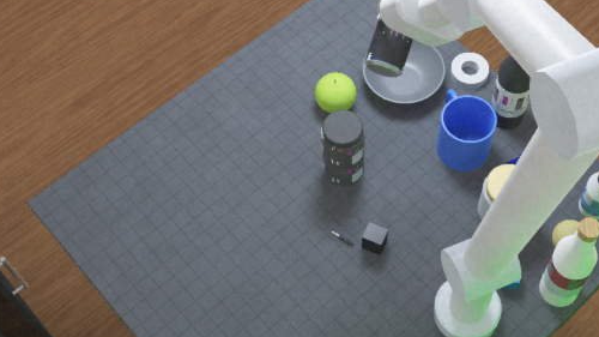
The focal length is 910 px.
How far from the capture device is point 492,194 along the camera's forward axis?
1400 mm

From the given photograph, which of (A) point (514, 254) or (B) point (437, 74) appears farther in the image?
(B) point (437, 74)

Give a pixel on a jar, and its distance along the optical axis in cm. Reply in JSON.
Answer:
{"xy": [343, 148], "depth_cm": 142.4}

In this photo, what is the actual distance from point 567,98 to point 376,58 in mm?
513

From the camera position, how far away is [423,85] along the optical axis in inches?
63.78

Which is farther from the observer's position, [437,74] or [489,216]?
[437,74]

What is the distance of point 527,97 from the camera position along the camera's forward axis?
1499 millimetres

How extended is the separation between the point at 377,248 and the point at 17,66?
5.201 feet

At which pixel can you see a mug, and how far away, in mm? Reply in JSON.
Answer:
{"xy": [465, 126], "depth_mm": 1576}

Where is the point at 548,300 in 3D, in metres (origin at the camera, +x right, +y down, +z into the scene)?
(0.388, 0.206, 1.417)

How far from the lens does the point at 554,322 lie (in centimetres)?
140.7

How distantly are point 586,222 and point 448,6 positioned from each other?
403 millimetres

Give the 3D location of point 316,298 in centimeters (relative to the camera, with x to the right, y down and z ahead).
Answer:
(2.8, 20.4, 144.9)

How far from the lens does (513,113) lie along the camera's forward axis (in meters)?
1.525

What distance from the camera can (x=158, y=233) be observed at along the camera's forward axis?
1518 millimetres

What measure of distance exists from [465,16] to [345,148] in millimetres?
479

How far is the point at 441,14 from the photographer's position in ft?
3.506

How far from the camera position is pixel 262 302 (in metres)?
1.451
